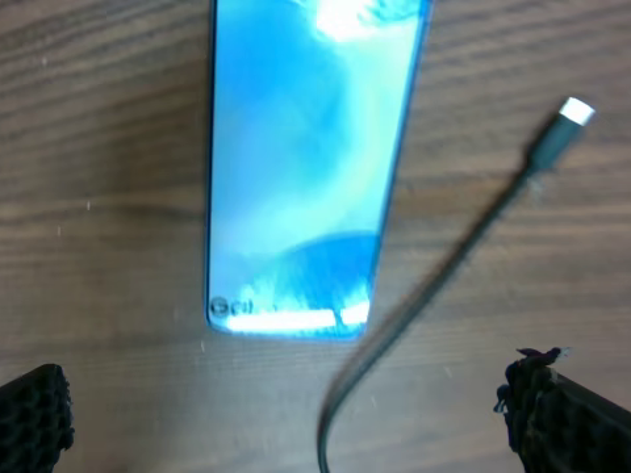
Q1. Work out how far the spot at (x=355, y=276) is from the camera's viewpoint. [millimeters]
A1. 194

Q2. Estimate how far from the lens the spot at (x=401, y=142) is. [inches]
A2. 6.9

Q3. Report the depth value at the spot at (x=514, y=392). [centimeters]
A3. 9.5

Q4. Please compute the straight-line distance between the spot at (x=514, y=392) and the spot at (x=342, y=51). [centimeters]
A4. 12.1

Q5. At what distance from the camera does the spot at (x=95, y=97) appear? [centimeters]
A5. 16.0

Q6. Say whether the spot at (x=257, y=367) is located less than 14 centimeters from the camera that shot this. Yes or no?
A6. No

